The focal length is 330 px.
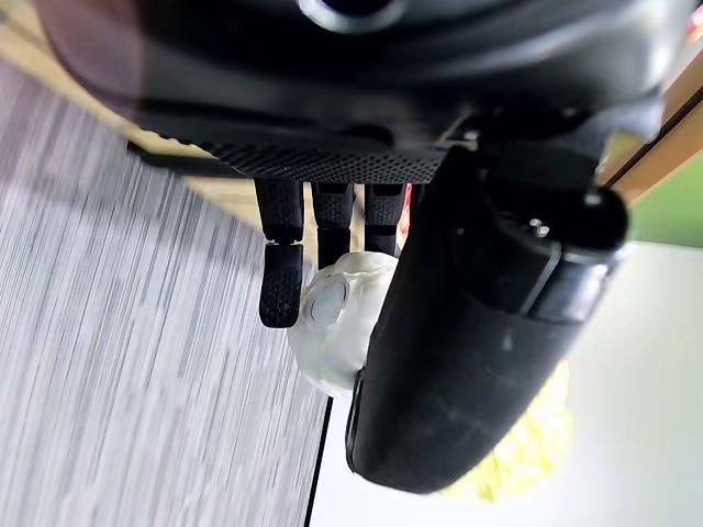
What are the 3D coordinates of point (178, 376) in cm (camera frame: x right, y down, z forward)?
(-59.4, 30.9, 105.2)

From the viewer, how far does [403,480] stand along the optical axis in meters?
0.070

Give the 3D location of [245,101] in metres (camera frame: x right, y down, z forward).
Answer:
(-0.018, -0.026, 0.050)

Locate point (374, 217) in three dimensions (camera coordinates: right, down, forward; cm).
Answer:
(0.3, -2.8, 15.8)

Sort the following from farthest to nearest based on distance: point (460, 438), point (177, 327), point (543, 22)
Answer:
point (177, 327), point (460, 438), point (543, 22)

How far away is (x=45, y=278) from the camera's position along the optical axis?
0.658 metres

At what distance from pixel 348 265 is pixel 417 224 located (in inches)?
3.40

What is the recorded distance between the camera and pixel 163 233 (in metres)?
0.927

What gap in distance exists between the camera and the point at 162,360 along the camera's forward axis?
978 millimetres

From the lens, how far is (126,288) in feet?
2.747

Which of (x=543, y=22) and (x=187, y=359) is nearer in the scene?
(x=543, y=22)

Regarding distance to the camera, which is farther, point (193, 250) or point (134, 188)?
point (193, 250)

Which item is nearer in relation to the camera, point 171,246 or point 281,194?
point 281,194

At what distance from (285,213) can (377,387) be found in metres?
0.093

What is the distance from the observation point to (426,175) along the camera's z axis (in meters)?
0.084

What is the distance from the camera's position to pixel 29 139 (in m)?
0.597

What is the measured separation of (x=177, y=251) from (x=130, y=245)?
0.515ft

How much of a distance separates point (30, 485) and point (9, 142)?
26.29 inches

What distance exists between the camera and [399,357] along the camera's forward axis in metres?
0.063

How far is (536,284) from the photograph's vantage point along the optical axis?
48 millimetres

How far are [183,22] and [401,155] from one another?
4.3 centimetres

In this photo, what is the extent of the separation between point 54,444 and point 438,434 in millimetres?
992

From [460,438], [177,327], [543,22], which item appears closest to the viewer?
[543,22]
